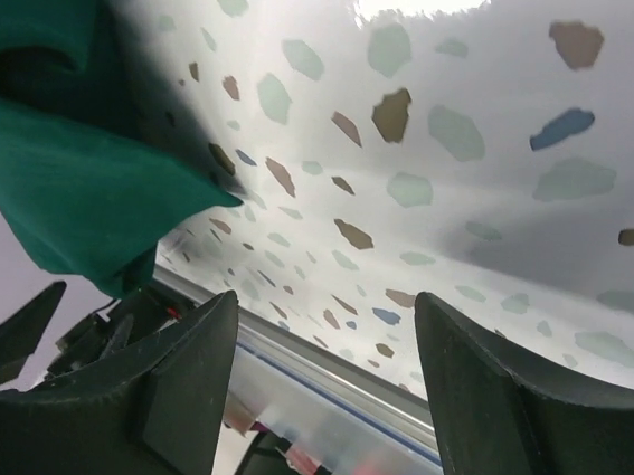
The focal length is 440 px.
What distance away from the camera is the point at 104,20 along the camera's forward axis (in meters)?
0.19

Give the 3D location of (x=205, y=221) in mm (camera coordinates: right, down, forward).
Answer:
(-75, -10, 297)

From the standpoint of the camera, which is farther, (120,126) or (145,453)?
(120,126)

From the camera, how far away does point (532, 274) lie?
5.36 inches

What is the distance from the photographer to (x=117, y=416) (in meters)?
0.07

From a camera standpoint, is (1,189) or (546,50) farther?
(1,189)

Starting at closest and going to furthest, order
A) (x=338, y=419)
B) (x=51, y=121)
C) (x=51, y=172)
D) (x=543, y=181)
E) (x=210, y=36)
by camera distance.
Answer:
(x=543, y=181) < (x=210, y=36) < (x=51, y=121) < (x=51, y=172) < (x=338, y=419)

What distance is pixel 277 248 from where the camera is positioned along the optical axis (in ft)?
0.82

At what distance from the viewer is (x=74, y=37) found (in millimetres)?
162

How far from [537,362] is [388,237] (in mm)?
93

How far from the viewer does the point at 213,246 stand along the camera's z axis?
325 millimetres

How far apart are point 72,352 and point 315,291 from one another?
15.10 inches

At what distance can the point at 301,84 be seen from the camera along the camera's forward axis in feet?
0.47

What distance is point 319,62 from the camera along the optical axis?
0.434 feet

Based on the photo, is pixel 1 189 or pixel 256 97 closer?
pixel 256 97

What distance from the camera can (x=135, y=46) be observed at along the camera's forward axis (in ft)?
0.64

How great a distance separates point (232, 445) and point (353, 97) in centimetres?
275.2

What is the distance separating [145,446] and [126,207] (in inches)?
7.39

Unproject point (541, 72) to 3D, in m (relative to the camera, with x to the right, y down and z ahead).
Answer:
(0.048, -0.035, 0.093)

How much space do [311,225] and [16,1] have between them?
5.27 inches

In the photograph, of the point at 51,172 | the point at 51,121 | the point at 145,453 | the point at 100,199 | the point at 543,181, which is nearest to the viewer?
the point at 145,453

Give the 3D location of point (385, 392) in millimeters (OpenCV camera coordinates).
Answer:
(49, 111, 310)
